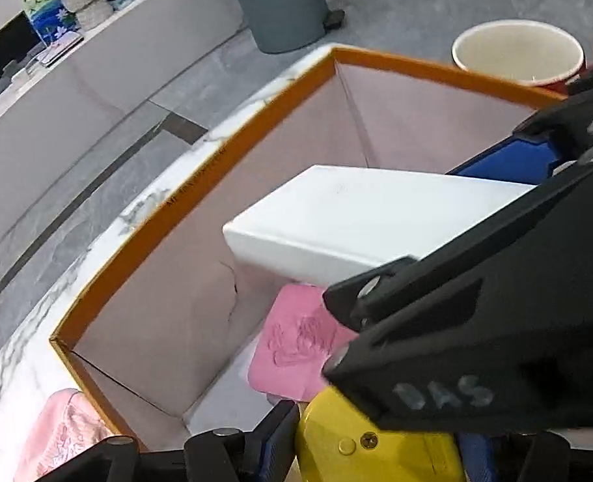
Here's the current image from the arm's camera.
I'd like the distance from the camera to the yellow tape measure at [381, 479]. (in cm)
The camera is 11.2cm from the yellow tape measure at [381, 479].

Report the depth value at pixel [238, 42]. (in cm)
Around 151.6cm.

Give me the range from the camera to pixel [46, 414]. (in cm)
That's 25.4cm.

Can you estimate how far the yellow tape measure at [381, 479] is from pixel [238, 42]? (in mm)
Somewhere around 1592mm.

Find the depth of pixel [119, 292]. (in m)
I'd say 0.212m.

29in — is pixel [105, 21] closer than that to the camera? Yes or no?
No

